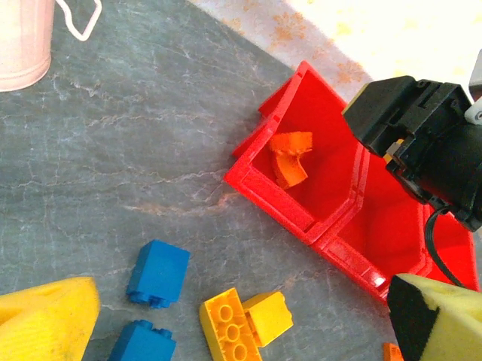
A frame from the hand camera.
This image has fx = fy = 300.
Turn this picture upside down. Is the small yellow block seen at 269,319 then on the left or right of the blue brick seen at 158,276?
Answer:
left
With the camera looking straight north, which compass direction, west or east, leads from the small yellow block seen at 269,319 toward the blue brick seen at 158,276?
Answer:
west
